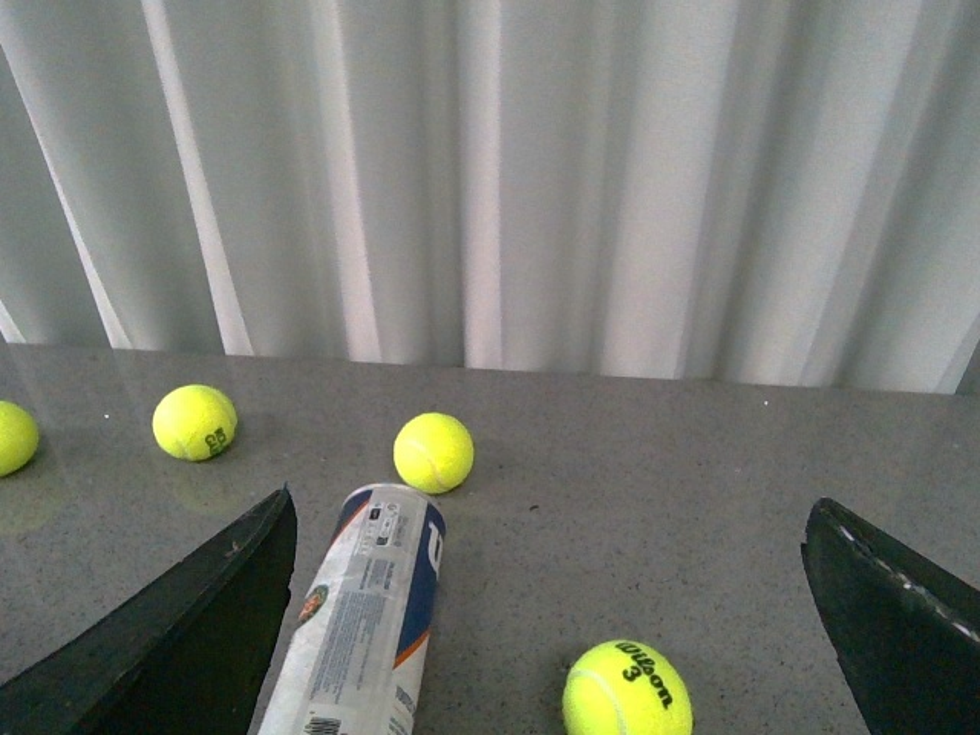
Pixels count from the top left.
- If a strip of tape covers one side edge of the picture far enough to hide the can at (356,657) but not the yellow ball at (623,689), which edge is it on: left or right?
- Left
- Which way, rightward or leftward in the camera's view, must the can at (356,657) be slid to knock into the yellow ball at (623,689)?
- Rightward
